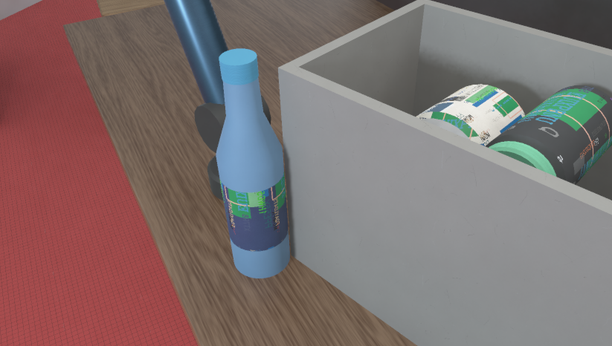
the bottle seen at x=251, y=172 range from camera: 452 mm
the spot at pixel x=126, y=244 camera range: 1525 mm
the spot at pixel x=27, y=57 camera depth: 2526 mm
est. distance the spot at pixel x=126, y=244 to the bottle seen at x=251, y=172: 1191 mm
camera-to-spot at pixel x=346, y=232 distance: 466 mm
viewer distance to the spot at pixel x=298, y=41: 979 mm
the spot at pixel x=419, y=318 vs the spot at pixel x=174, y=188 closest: the spot at pixel x=419, y=318
